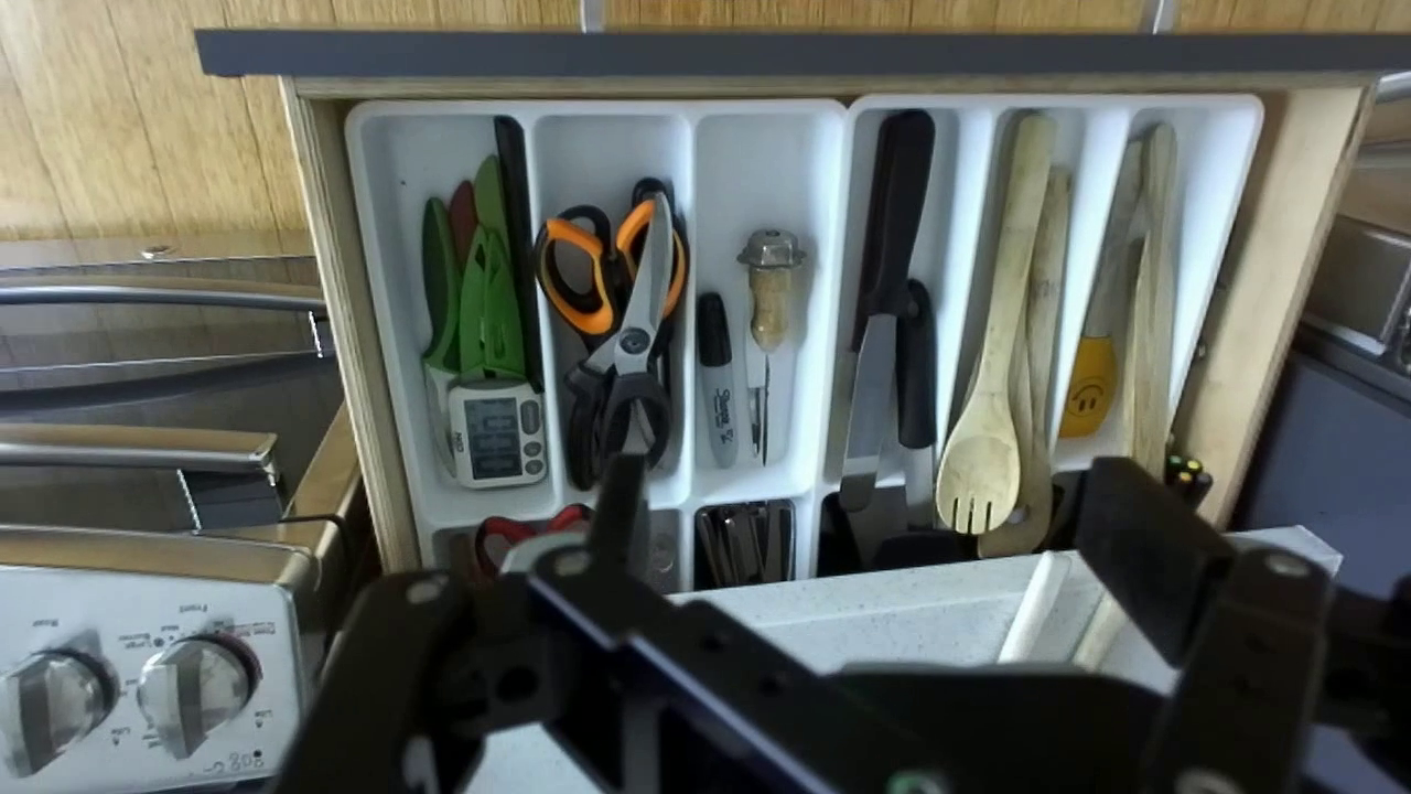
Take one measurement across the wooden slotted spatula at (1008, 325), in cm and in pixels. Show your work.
Real span: about 29.6 cm
Endpoints: (968, 532), (1050, 119)
Span in the image = sqrt((1050 - 968)^2 + (532 - 119)^2) = 421 px
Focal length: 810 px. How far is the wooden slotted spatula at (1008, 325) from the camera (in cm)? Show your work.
Distance = focal length * real span / span in the image = 810 * 29.6 / 421 = 57.0 cm
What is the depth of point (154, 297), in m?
0.79
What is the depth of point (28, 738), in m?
0.40
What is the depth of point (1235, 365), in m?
0.60
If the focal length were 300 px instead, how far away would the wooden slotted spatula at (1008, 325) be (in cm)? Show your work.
Distance = focal length * real span / span in the image = 300 * 29.6 / 421 = 21.1 cm
